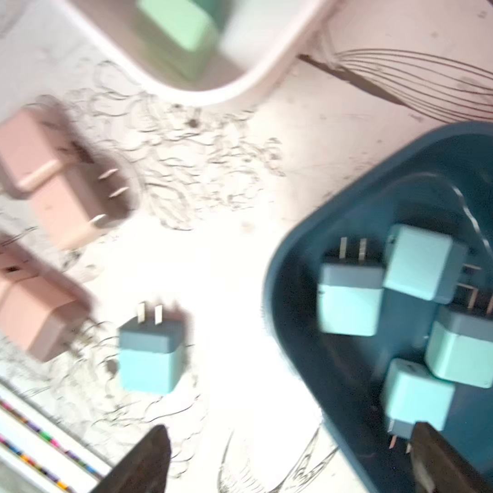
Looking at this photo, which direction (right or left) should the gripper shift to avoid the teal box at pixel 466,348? left
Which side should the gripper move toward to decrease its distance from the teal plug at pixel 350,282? right
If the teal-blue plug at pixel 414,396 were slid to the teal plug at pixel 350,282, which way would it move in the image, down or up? up
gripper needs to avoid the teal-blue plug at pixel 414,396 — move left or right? left
